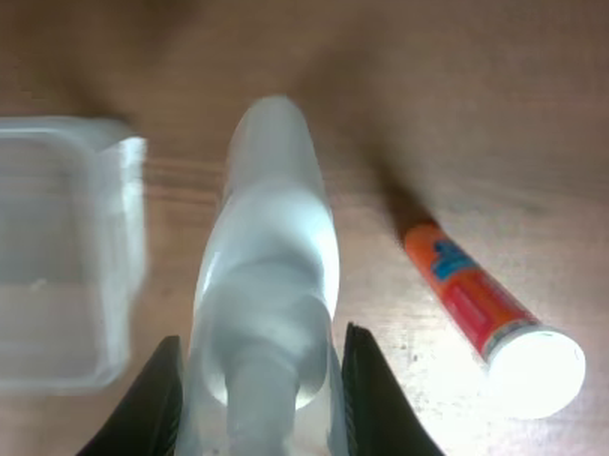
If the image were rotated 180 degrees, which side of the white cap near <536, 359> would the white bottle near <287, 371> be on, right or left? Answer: Right.
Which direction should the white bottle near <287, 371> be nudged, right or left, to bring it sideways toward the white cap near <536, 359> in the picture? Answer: Right.
